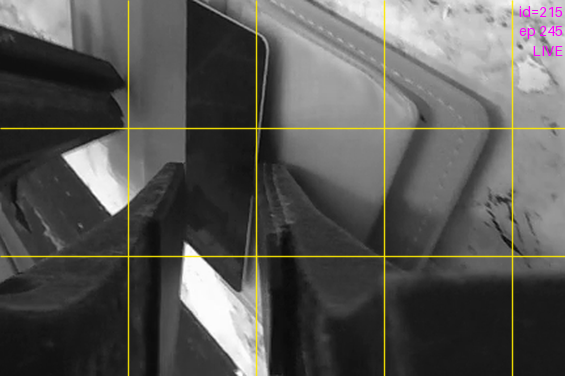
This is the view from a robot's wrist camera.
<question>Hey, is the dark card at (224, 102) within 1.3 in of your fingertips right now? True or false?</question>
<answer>True.</answer>
